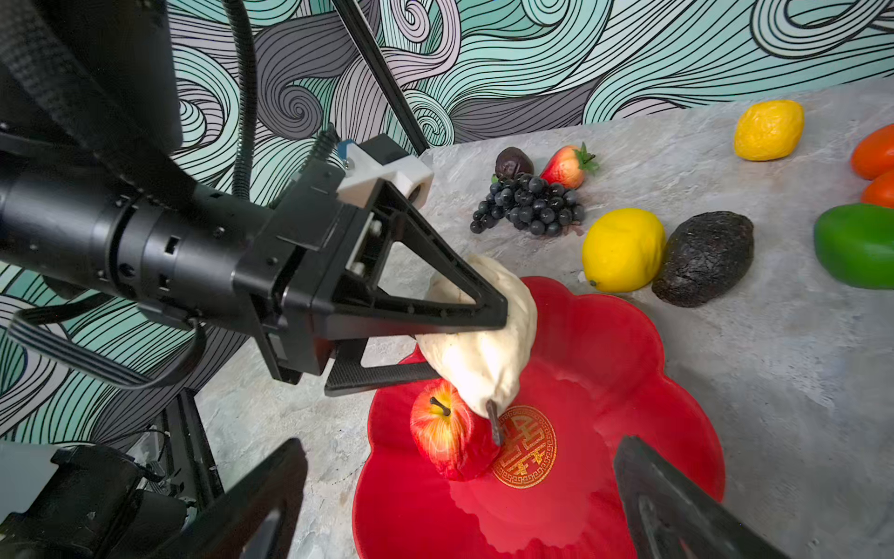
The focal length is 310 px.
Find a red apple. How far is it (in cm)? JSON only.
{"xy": [450, 436], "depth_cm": 22.1}
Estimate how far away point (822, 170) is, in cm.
29.5
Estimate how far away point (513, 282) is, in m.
0.18
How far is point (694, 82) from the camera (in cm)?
44.6
